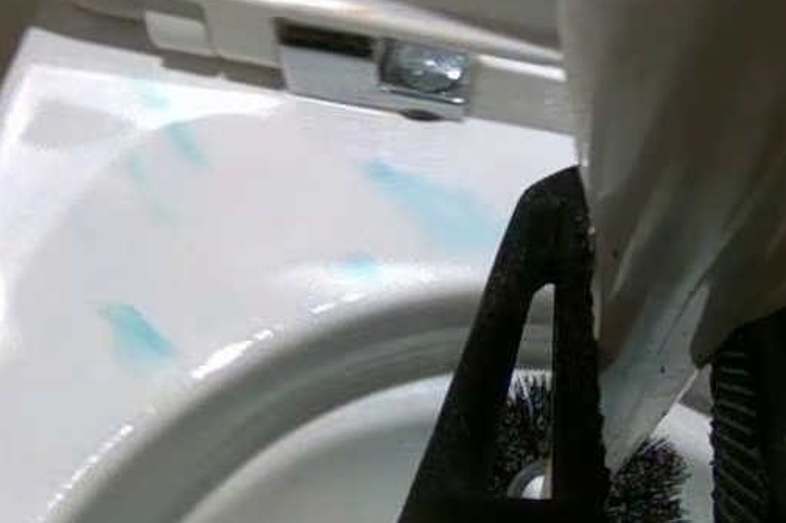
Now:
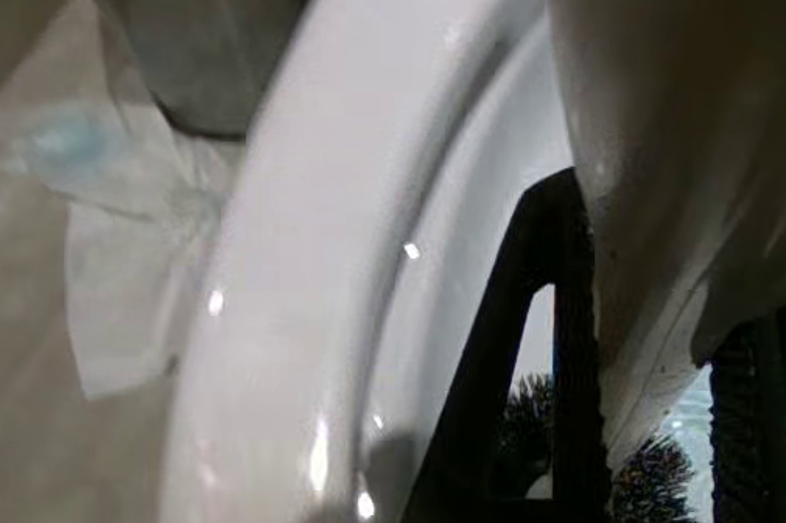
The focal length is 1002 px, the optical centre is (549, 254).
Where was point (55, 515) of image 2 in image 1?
out of view
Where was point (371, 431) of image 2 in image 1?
out of view
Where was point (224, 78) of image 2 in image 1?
out of view
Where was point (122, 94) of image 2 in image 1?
out of view
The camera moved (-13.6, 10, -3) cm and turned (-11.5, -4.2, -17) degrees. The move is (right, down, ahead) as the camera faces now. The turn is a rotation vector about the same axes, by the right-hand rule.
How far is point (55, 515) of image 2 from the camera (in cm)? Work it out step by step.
Same point in image 1: out of view, so can't triangulate
Depth: about 61.6 cm
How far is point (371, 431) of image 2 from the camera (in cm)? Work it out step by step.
Same point in image 1: out of view, so can't triangulate
Depth: about 27.2 cm
